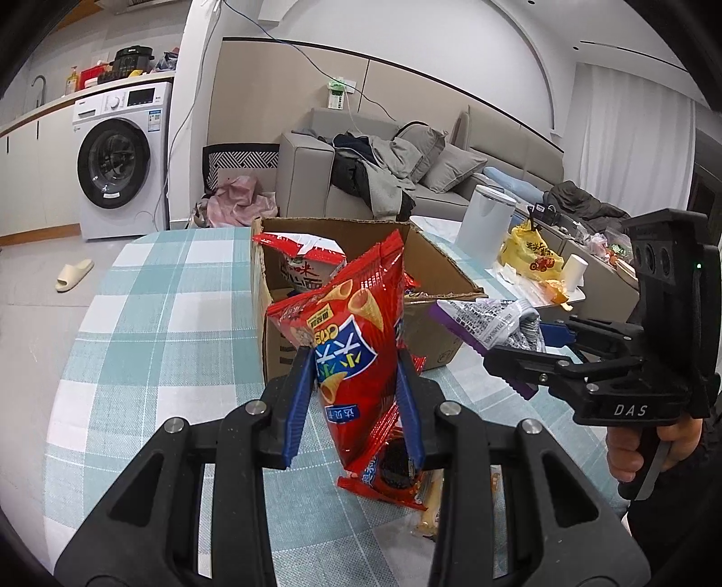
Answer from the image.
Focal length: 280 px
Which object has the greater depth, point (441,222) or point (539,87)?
point (539,87)

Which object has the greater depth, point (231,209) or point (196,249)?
point (231,209)

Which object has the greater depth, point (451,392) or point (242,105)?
point (242,105)

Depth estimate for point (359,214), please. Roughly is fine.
176cm

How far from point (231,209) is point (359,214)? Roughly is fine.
99cm

